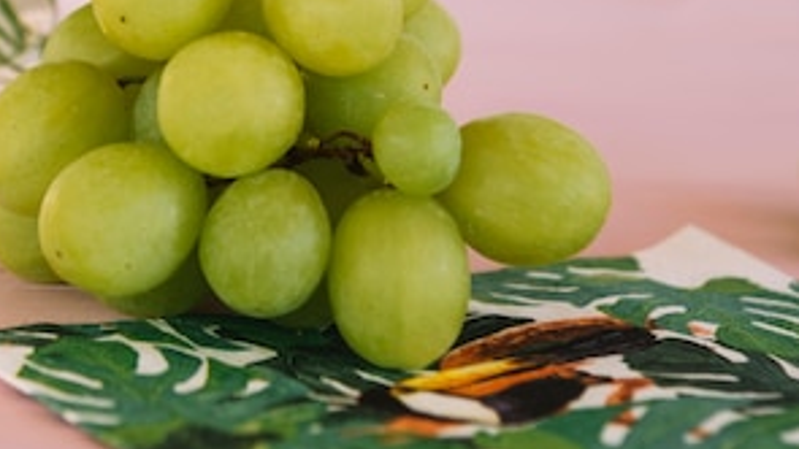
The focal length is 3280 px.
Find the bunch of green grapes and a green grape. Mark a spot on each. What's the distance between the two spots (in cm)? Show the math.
Bunch of green grapes: at (261, 98), depth ~ 52.6 cm
Green grape: at (399, 279), depth ~ 51.9 cm
Gap across the image ~ 3.6 cm
Depth gap = 52.6 - 51.9 = 0.7 cm
Total distance = sqrt(gap across the image**2 + depth gap**2) = sqrt(3.6**2 + 0.7**2) = 3.7 cm
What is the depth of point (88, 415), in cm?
49.9
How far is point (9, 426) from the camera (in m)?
0.502
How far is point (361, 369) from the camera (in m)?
0.524
